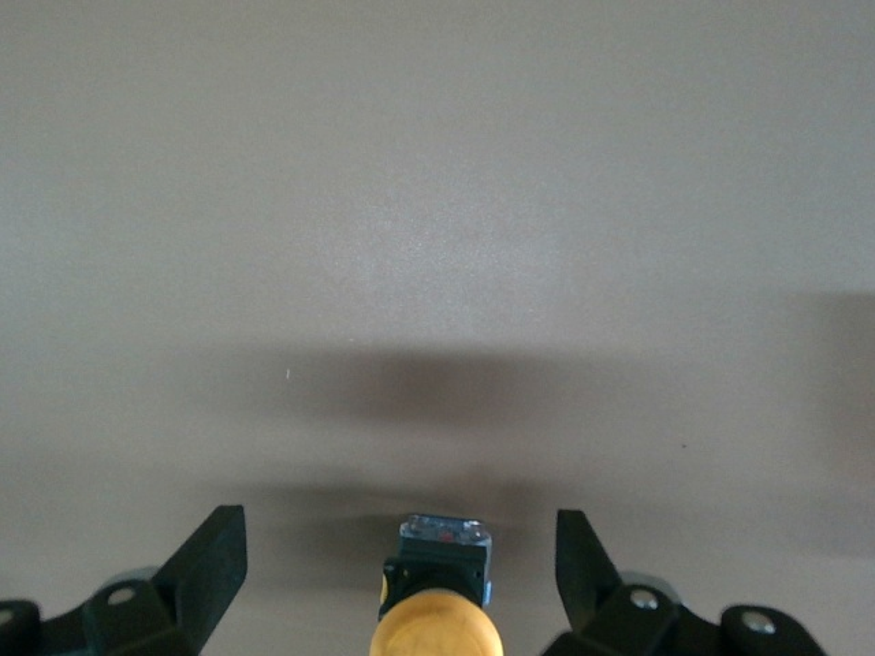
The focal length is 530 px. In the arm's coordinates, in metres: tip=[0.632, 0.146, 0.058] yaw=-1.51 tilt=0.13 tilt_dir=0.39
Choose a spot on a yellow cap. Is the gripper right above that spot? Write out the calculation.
Yellow cap: at (432, 622)
Spot straight below the gripper: (420, 470)
Error right in the picture: about 0.009 m
Error up in the picture: about -0.024 m
Picture right, in the arm's axes = (cos(yaw), sin(yaw)) = (cos(-1.51), sin(-1.51)) = (0.061, -0.998)
Picture up, in the arm's axes = (-sin(yaw), cos(yaw)) = (0.998, 0.061)
Move = error right * picture right + error up * picture up = 0.009 * (0.061, -0.998) + (-0.024) * (0.998, 0.061) = (-0.023, -0.010) m
Goal = tip + move = (0.632, 0.146) + (-0.023, -0.010) = (0.609, 0.136) m
Length of the move = sqrt((-0.023)^2 + (-0.010)^2) = 0.025 m
Lined up (within 0.02 m)? 0.025 >= 0.02, so no
